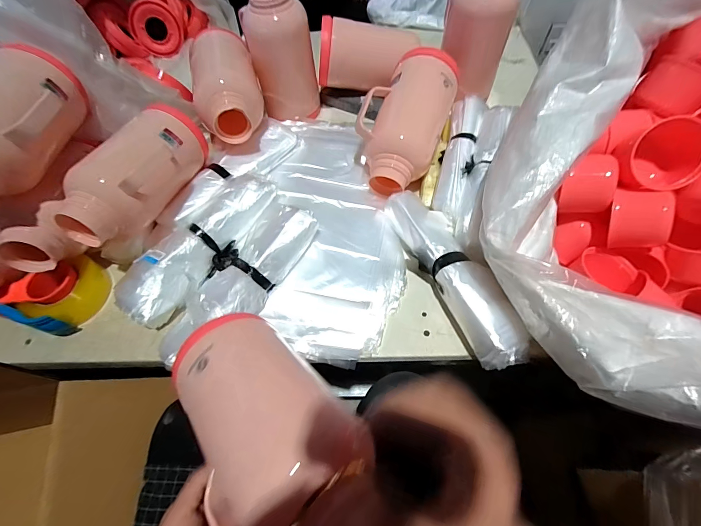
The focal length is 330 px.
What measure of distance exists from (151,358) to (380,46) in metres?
0.744

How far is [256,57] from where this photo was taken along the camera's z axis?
0.663 meters

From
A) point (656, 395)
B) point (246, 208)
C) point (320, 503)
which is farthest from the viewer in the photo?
point (246, 208)

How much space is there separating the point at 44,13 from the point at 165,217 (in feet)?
1.102

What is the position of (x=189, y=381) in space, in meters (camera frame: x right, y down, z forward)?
(-0.163, 0.120, 0.325)

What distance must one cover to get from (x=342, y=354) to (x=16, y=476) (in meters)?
0.702

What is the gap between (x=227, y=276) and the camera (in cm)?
49.7

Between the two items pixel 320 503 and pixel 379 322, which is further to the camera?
pixel 379 322

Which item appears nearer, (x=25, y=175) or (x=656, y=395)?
(x=656, y=395)

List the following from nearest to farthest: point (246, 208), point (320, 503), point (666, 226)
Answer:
1. point (320, 503)
2. point (666, 226)
3. point (246, 208)

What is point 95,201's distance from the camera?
45.6 centimetres

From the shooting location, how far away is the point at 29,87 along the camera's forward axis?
1.509ft

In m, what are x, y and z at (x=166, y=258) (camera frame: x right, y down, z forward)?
(-0.287, -0.007, 0.503)

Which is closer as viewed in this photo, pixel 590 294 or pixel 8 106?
pixel 590 294

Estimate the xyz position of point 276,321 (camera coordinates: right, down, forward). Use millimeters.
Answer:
(-118, 93, 519)

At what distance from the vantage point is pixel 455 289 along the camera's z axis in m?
0.479

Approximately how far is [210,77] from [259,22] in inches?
5.58

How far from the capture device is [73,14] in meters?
0.509

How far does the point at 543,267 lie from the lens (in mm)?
399

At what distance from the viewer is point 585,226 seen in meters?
0.487

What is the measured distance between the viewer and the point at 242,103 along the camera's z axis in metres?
0.586

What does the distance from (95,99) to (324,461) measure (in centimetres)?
66.3

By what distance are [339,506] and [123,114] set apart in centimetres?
67.9
